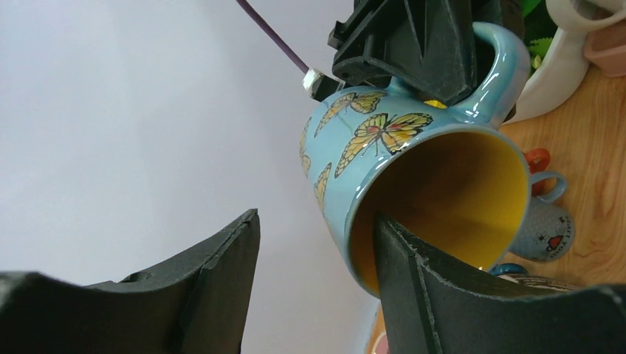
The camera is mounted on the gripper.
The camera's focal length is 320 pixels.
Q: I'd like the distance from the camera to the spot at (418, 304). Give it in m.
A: 0.083
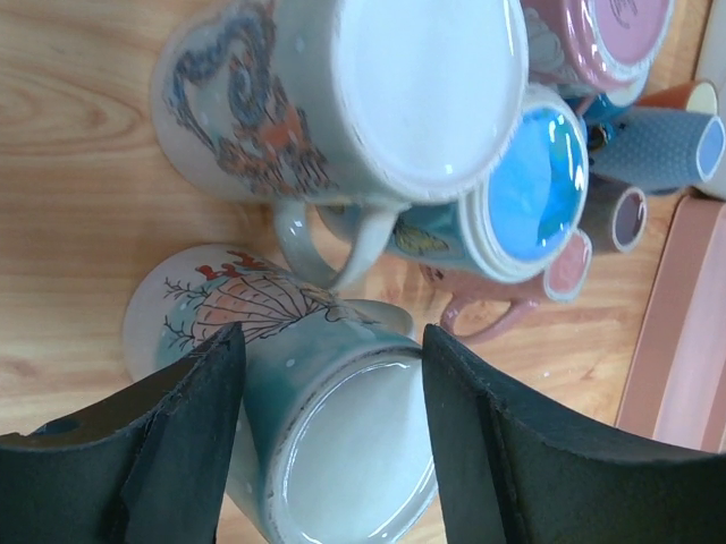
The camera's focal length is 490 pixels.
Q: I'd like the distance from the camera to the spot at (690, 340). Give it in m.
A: 0.605
